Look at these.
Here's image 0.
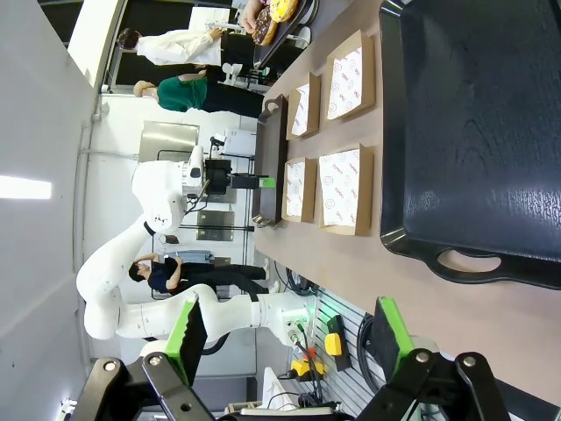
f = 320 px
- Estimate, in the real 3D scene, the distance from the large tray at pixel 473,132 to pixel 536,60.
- 0.11 meters
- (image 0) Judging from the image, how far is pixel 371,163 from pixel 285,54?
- 2.26 meters or so.
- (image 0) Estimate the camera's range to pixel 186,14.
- 3.87 meters, roughly.
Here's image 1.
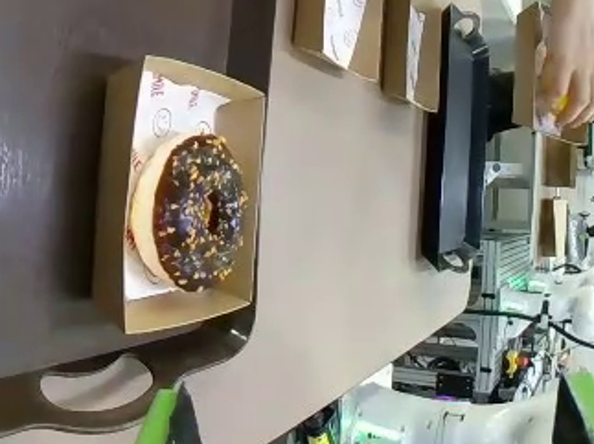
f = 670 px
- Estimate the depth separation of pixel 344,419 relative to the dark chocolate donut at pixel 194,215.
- By about 0.69 meters.
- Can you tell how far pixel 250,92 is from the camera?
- It's 0.44 meters away.
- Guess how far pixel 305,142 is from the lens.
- I'd estimate 0.61 meters.
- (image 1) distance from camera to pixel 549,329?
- Roughly 3.00 meters from the viewpoint.
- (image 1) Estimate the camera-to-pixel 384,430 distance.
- The depth is 1.09 meters.
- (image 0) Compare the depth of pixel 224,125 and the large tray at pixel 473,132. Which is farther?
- Pixel 224,125 sits farther back.
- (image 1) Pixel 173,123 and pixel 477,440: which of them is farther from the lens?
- I'd go with pixel 477,440.
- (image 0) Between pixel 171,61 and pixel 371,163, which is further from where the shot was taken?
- Pixel 171,61 is farther.
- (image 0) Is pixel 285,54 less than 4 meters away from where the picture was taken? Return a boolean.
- true
